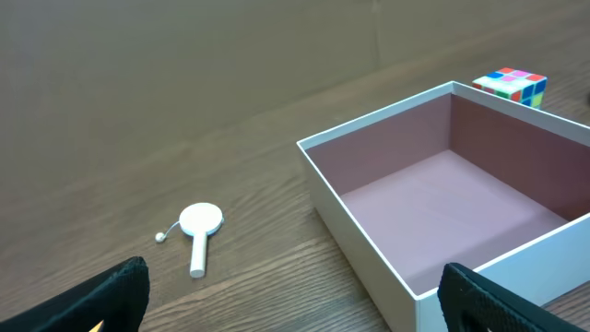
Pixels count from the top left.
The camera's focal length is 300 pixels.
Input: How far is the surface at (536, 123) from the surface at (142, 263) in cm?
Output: 32.0 cm.
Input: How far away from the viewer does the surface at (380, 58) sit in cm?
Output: 62.2 cm.
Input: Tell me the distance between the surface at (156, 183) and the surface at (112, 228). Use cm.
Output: 9.3 cm.
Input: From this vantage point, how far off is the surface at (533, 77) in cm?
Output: 35.8 cm.
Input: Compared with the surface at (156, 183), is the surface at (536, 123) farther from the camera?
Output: Nope.
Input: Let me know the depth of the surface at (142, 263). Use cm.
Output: 9.2 cm.
